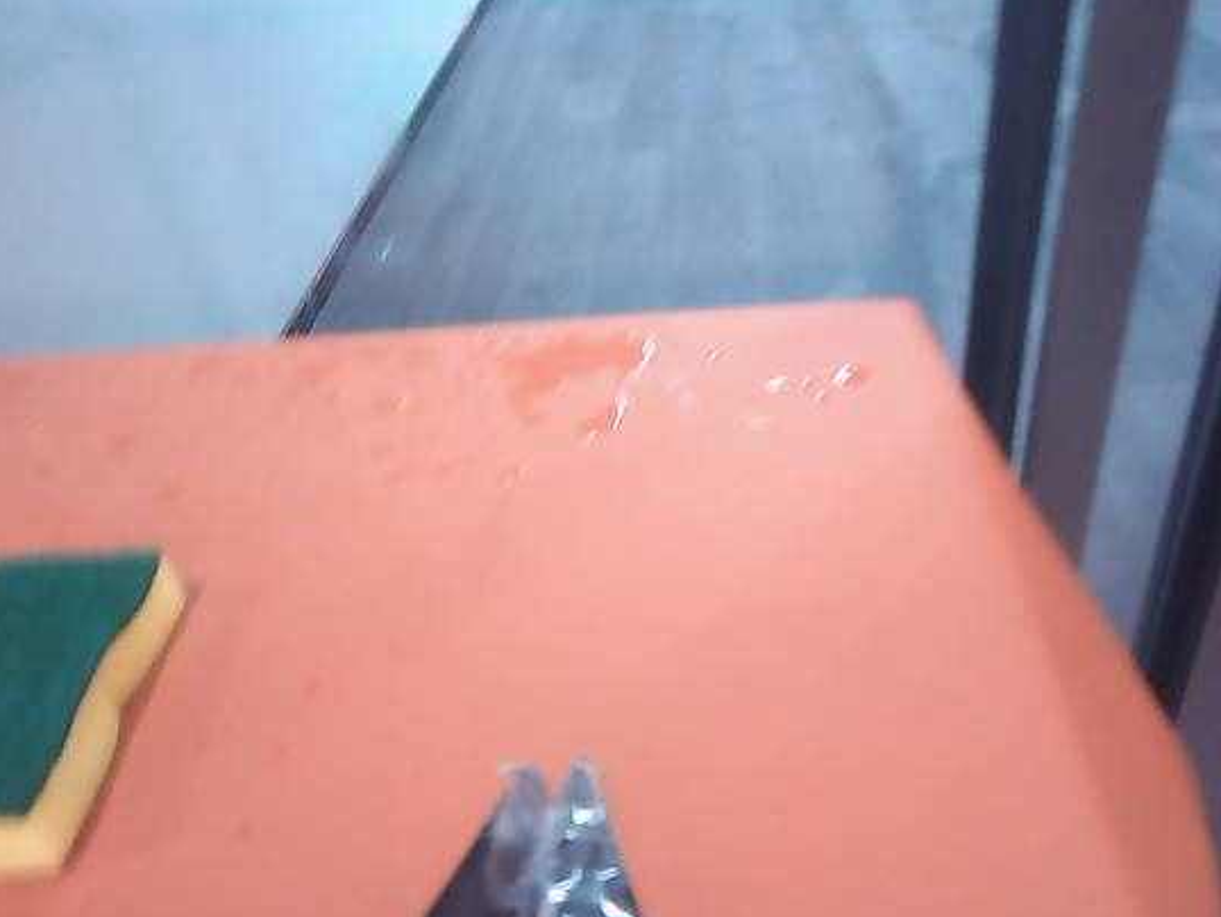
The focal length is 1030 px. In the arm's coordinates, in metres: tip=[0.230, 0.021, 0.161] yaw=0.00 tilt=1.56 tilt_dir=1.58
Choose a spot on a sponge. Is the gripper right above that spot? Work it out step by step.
Sponge: pixel (32, 695)
Spot straight below the gripper: below the picture
Gap right in the picture: about -0.200 m
Gap up in the picture: about 0.150 m
Picture right, in the arm's axes = (cos(yaw), sin(yaw)) = (cos(0.00), sin(0.00)) = (1.000, 0.000)
Picture up, in the arm's axes = (-sin(yaw), cos(yaw)) = (0.000, 1.000)
Move = gap right * picture right + gap up * picture up = -0.200 * (1.000, 0.000) + 0.150 * (0.000, 1.000) = (-0.200, 0.150) m
Goal = tip + move = (0.230, 0.021) + (-0.200, 0.150) = (0.030, 0.171) m
Distance to move = sqrt((-0.200)^2 + 0.150^2) = 0.250 m
Lined up (within 0.02 m)? 0.250 >= 0.02, so no
